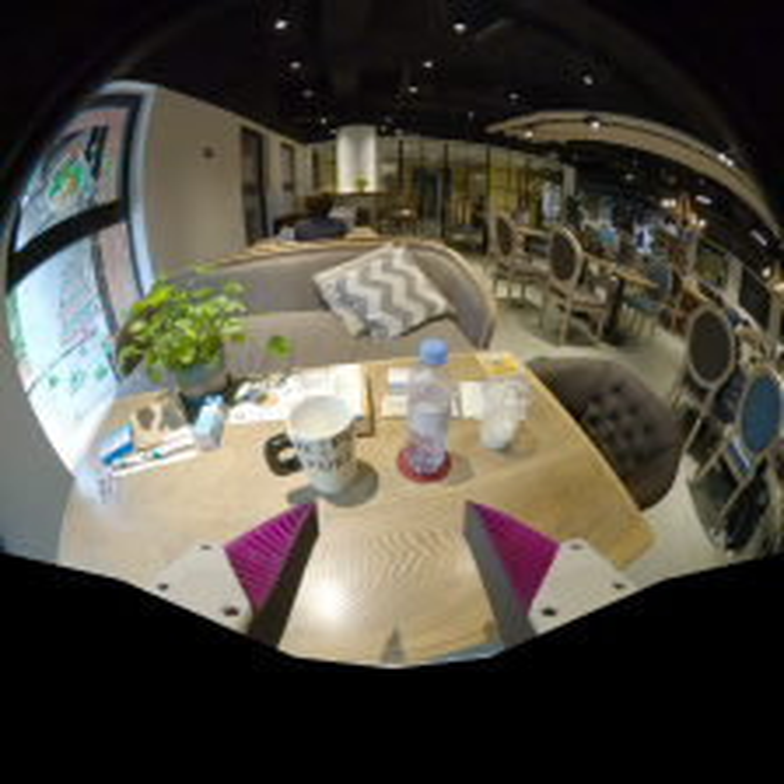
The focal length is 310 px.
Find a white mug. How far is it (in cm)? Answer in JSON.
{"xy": [323, 470], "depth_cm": 39.9}
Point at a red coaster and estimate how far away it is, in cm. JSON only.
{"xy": [404, 470], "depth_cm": 48.0}
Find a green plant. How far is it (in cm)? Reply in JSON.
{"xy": [176, 330], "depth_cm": 47.0}
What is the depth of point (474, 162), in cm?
481.4
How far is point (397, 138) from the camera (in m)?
4.392
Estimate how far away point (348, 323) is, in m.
1.328
